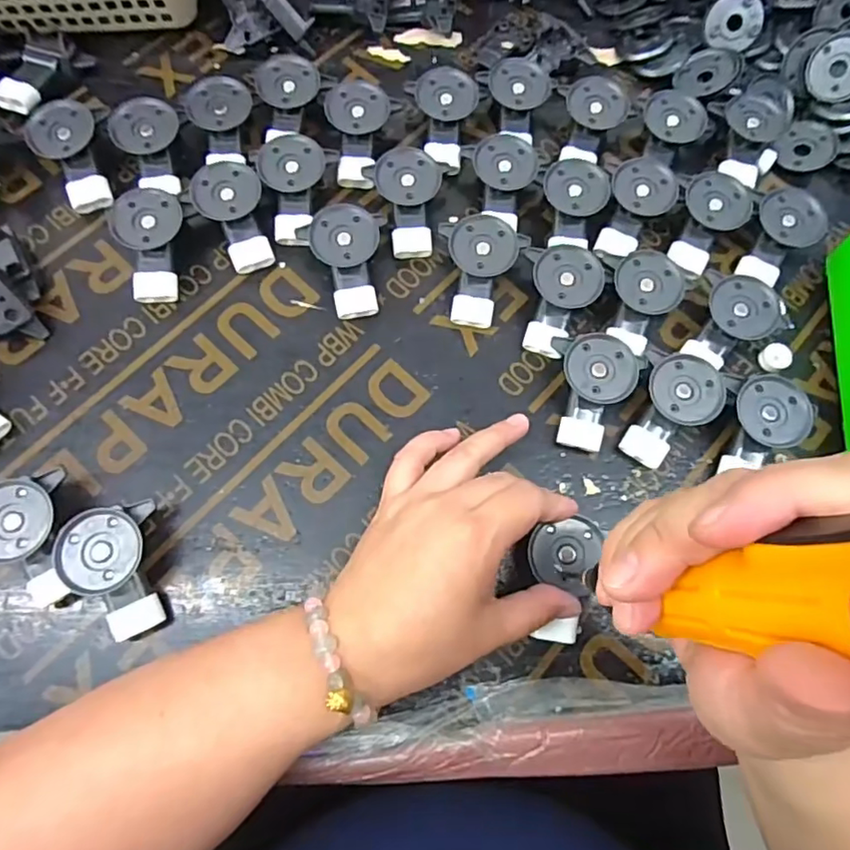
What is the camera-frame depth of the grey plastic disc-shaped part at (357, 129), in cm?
40.0
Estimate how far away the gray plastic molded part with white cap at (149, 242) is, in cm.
36.5
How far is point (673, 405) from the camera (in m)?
0.331
